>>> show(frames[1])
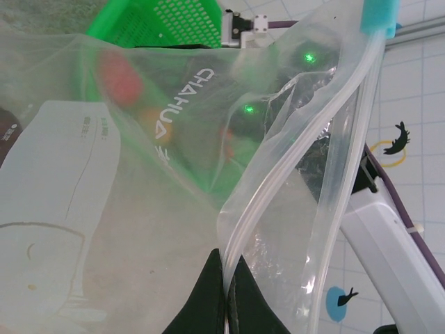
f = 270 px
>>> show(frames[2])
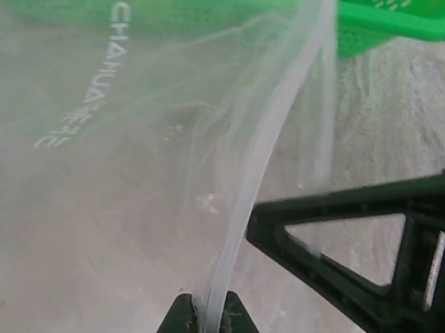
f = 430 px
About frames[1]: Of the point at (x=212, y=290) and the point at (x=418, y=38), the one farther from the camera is the point at (x=418, y=38).
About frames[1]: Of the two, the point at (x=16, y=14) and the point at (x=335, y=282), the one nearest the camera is the point at (x=16, y=14).
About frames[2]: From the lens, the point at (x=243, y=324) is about 76 mm away.
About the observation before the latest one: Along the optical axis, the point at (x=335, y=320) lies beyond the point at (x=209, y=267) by 599 mm.
